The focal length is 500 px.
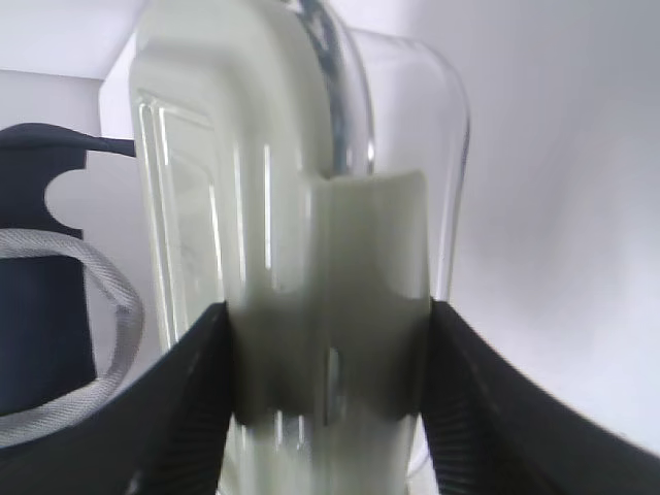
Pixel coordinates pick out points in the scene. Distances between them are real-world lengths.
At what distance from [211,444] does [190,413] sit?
1.7 centimetres

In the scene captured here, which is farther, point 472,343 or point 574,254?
point 574,254

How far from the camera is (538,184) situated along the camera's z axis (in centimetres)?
18.0

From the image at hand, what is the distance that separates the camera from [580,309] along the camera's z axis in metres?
0.172

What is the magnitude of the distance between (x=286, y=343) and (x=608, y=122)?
12.6cm

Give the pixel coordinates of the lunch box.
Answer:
(289, 206)

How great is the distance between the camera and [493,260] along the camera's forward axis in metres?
0.200

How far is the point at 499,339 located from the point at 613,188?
73 millimetres

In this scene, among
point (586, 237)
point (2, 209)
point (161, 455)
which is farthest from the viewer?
point (2, 209)

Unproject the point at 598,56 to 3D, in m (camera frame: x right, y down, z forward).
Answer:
(0.083, -0.054, 0.160)

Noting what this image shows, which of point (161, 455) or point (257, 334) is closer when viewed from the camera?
point (161, 455)

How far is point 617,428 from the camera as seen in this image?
0.539ft

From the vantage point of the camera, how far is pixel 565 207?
17.3 centimetres

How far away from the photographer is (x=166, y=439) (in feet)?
0.221

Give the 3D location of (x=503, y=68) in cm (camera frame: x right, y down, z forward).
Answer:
(6.3, -5.9, 18.8)

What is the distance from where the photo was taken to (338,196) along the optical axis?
3.21 inches

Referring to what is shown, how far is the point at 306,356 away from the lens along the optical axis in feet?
0.303

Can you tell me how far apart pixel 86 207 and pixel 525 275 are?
0.239 meters
